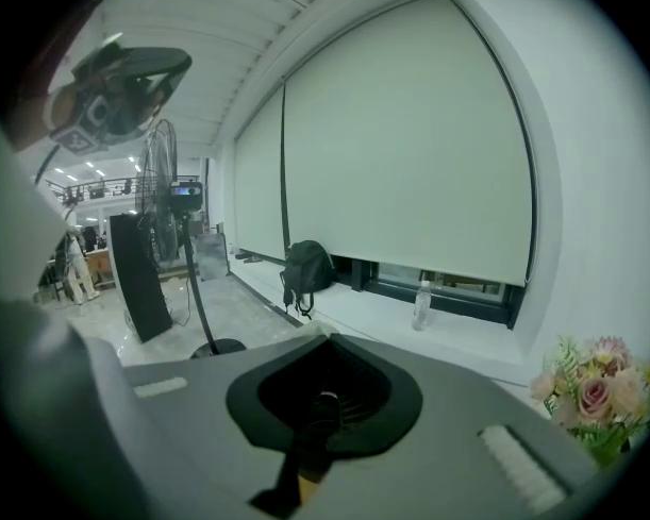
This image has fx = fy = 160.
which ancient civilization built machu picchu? the inca
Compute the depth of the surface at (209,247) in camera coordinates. around 100.0 inches
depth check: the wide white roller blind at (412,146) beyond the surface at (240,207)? no
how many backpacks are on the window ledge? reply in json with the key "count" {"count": 1}
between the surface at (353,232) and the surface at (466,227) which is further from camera the surface at (353,232)
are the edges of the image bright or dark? dark, especially in the corners
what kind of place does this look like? a large indoor hall or workspace
